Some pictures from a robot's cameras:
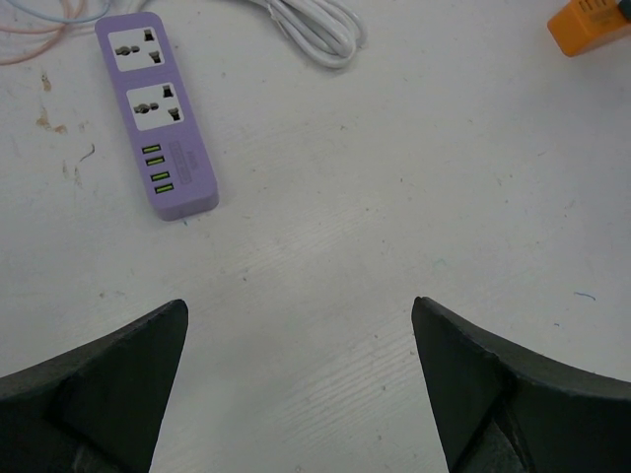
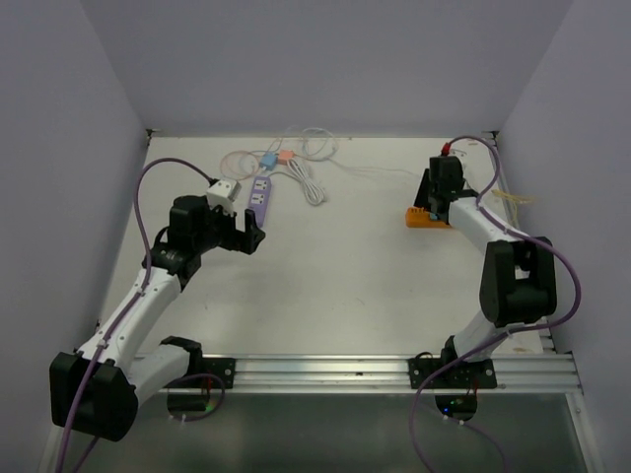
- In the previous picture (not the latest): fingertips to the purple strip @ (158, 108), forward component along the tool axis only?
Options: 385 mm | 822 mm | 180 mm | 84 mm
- 180 mm
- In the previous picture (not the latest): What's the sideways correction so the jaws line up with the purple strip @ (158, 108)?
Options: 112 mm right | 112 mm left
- 112 mm left
